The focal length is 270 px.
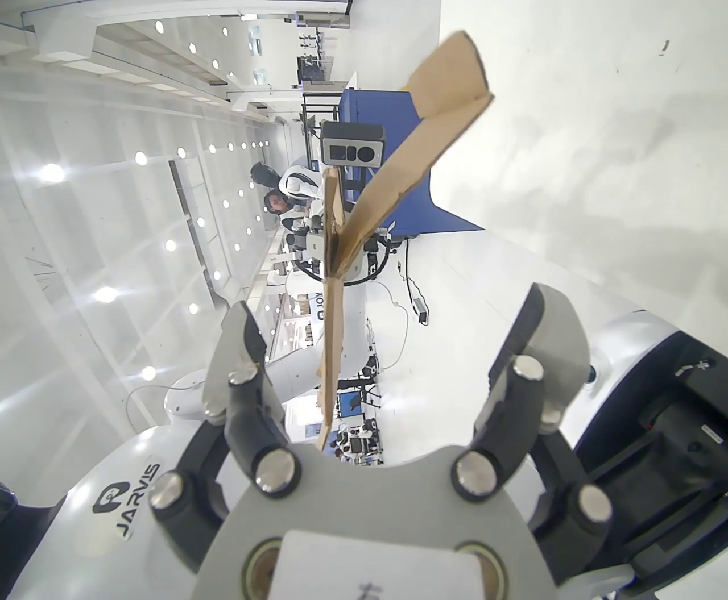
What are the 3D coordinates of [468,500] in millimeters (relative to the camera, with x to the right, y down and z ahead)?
(19, 43, 54)

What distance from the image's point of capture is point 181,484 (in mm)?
65

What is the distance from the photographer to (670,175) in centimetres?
20.7

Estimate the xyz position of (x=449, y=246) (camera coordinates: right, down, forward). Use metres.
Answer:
(0.606, -0.350, 2.206)

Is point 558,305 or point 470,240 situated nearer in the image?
point 558,305

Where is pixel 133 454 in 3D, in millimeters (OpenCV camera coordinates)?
(-270, 183, 279)

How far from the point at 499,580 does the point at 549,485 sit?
3.6cm

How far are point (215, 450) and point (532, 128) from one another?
0.443 meters

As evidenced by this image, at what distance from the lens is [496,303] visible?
1.680 metres

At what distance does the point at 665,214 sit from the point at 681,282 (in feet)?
0.185

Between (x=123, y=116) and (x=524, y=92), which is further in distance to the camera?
(x=123, y=116)

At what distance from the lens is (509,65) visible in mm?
372

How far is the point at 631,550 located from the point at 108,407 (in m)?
4.982

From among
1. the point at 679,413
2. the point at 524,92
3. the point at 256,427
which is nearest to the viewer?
the point at 256,427

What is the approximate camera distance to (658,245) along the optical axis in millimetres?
222

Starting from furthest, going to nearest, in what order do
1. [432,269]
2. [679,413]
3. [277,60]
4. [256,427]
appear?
[277,60]
[432,269]
[679,413]
[256,427]

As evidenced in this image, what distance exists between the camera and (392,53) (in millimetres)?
3032

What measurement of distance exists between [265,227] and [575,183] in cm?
791.8

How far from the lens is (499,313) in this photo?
1667 mm

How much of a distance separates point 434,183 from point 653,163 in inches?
18.01

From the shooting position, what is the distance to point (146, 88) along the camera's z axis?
4418 mm

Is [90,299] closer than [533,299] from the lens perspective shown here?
No

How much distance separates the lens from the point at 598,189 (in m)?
0.268
